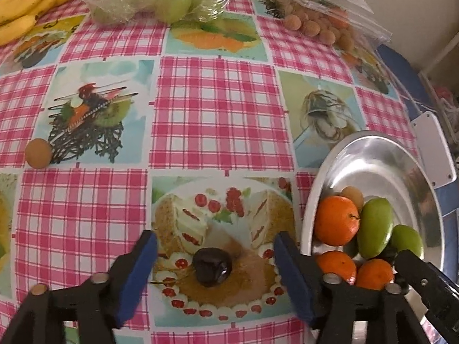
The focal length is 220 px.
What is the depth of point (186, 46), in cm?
21.4
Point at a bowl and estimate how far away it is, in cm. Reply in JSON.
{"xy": [384, 166], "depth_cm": 19.8}
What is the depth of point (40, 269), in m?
0.127
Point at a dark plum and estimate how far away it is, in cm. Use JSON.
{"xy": [211, 267], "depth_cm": 13.6}
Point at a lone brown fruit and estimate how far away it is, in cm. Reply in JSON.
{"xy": [38, 153], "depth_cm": 13.8}
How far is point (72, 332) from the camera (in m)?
0.115
